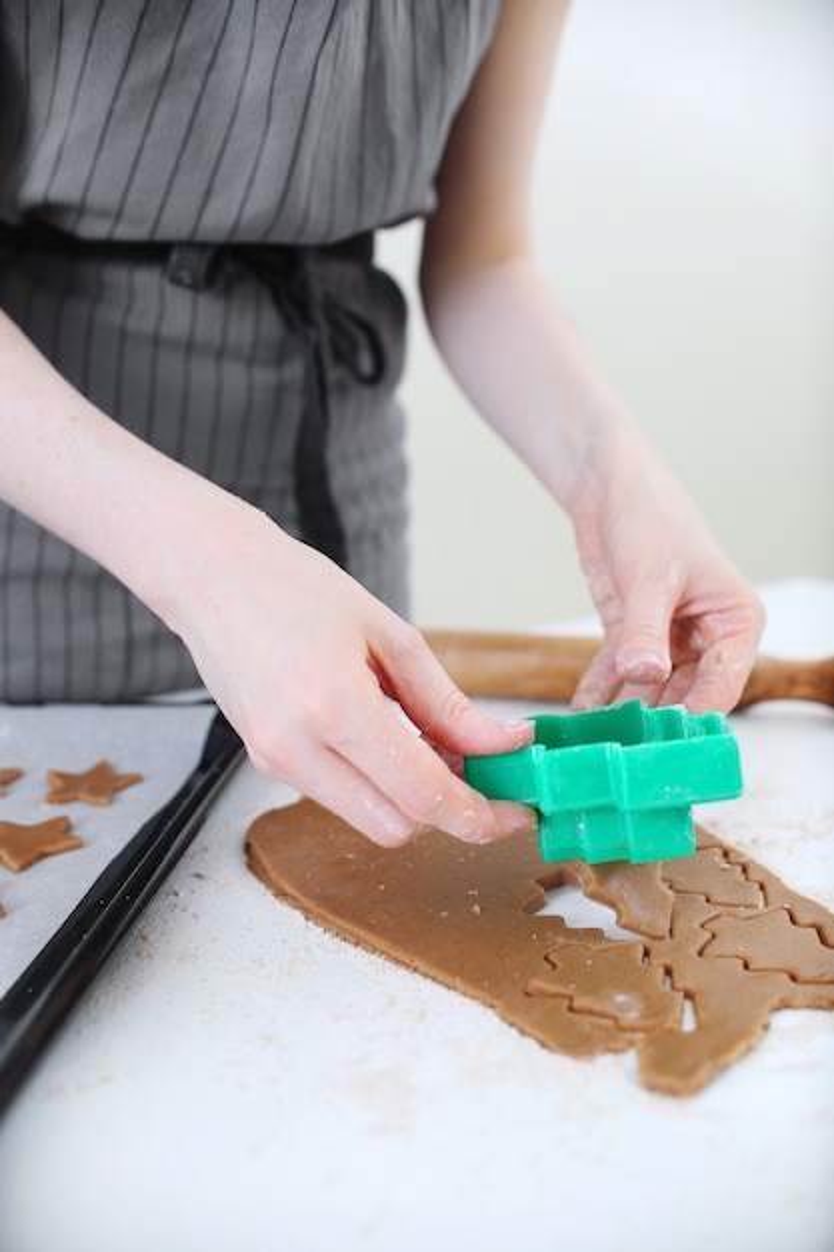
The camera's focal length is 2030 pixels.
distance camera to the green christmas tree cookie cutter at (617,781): 28.3 in
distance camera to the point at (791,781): 35.9 in
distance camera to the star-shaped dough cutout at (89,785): 34.9 in
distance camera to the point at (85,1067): 27.0 in
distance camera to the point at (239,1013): 28.1 in
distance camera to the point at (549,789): 28.6 in
